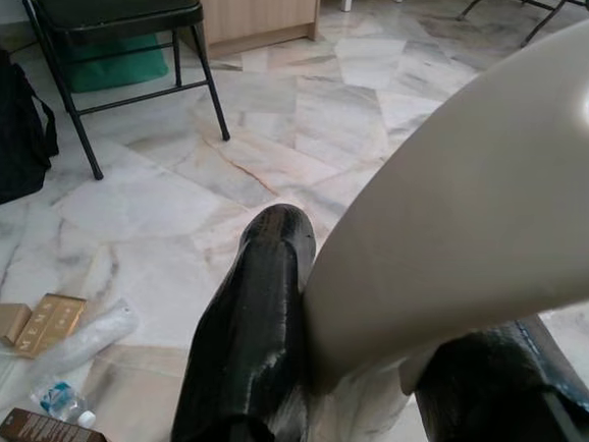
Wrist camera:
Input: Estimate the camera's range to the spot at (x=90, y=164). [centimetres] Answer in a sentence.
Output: In camera coordinates, the spot at (x=90, y=164) has a depth of 116.0 centimetres.
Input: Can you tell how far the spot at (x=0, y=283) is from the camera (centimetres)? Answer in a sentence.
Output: The distance between the lens and the spot at (x=0, y=283) is 87.9 centimetres.
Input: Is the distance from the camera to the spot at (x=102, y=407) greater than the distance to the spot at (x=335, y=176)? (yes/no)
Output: No
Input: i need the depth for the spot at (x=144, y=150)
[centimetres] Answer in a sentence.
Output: From where the picture was taken, the spot at (x=144, y=150) is about 121.7 centimetres away.
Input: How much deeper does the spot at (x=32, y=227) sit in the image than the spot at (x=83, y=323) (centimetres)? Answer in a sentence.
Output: The additional distance from the camera to the spot at (x=32, y=227), beyond the spot at (x=83, y=323), is 16.1 centimetres.
